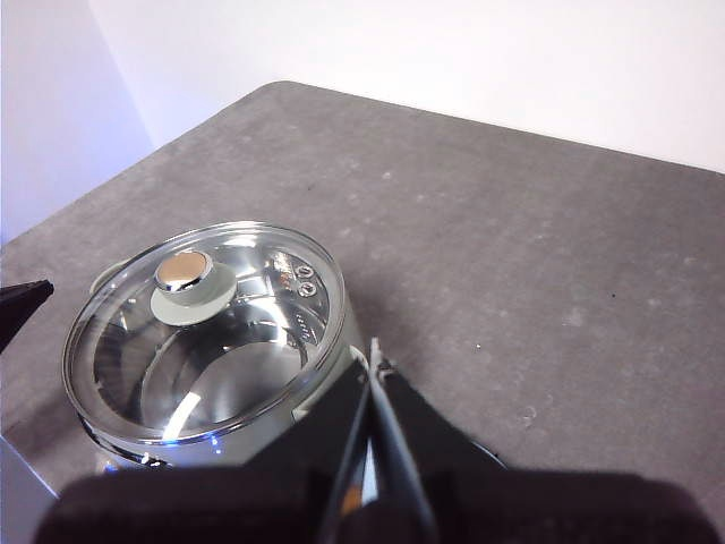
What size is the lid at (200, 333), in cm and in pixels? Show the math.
Actual size ≈ 23.4 cm
Opposite edges: (72, 398), (336, 266)
Apparent size = sqrt((336 - 72)^2 + (398 - 266)^2) = 295 px
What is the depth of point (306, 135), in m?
0.912
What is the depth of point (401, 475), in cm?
8.7
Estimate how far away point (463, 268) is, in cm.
62.9
